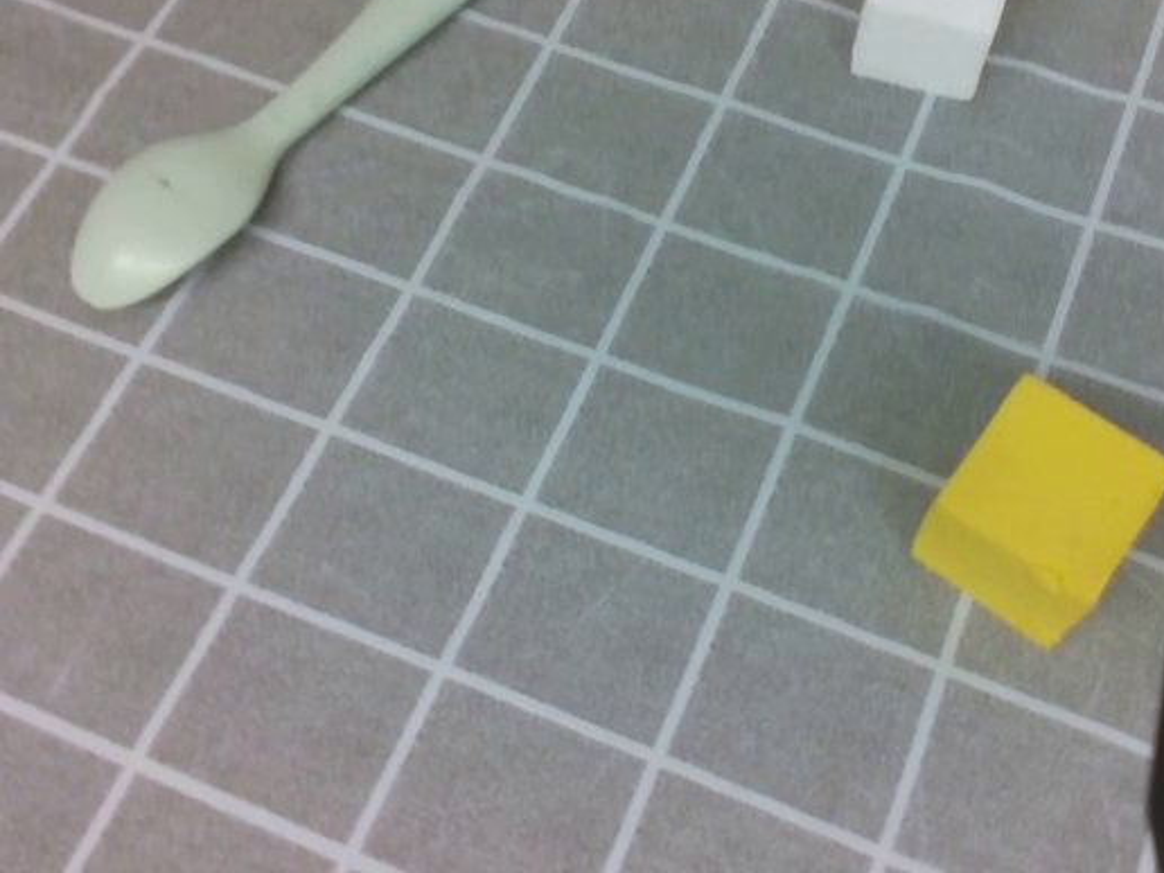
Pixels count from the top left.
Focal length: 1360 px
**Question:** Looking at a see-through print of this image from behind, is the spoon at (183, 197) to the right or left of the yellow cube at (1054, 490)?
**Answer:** right

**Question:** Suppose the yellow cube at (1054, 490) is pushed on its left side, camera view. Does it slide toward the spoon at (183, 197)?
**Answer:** no

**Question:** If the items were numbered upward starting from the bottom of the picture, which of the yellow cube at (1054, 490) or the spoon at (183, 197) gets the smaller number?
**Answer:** the yellow cube

